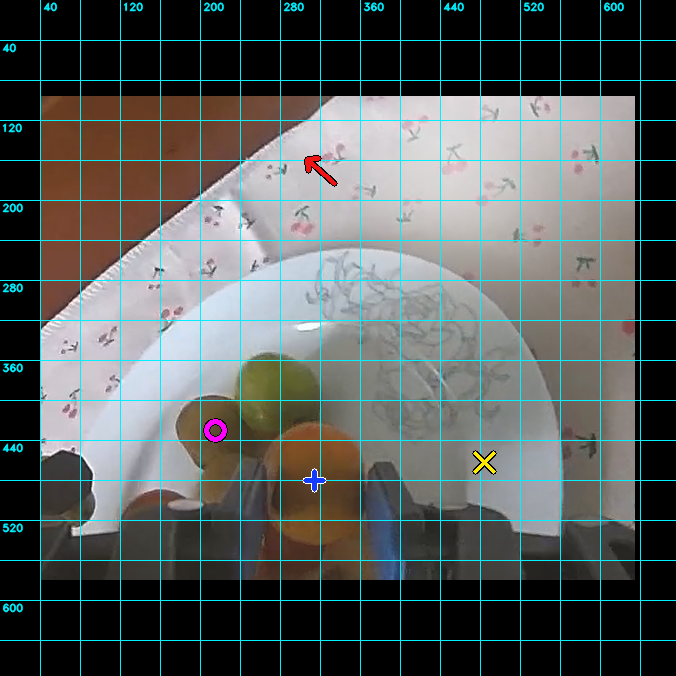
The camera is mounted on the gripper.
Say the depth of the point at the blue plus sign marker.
5.5 inches
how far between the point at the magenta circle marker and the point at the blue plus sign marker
4.0 inches
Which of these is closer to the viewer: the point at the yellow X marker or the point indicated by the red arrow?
The point at the yellow X marker
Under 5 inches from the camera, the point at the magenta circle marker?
No
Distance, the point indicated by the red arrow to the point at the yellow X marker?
7.7 inches
